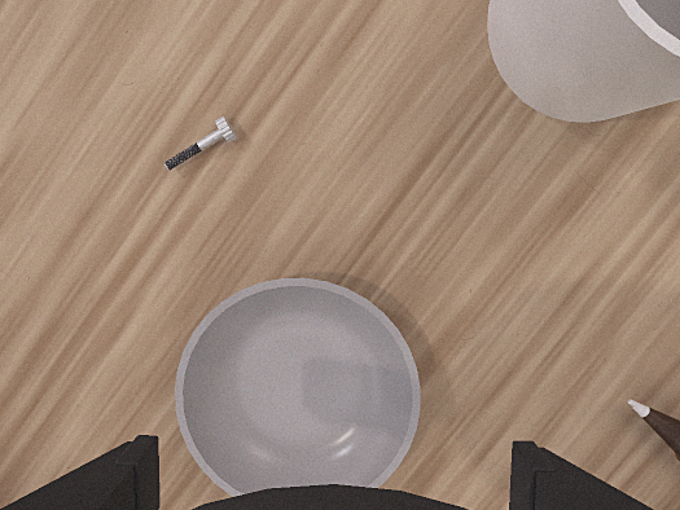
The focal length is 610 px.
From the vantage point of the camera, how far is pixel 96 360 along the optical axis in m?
0.24

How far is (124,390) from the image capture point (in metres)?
0.25

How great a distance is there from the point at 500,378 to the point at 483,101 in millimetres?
108

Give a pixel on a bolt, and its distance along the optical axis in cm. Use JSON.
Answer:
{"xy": [204, 143], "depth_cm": 22.9}

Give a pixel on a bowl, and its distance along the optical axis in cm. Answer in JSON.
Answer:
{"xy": [297, 390], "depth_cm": 24.1}

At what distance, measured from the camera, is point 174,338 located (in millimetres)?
243

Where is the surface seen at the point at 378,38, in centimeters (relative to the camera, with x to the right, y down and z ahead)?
(1.4, -8.1, 23.1)

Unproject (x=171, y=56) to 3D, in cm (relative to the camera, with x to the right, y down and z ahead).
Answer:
(-6.4, -7.5, 23.2)

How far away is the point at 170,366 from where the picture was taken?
0.24 meters

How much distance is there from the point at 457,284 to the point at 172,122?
126mm

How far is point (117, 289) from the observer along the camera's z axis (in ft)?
0.79

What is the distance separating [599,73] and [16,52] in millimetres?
206

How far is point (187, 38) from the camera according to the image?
0.23m

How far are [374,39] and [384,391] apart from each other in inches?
5.26

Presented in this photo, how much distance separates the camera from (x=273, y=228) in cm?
23.8

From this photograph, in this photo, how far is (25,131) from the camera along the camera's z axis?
236mm
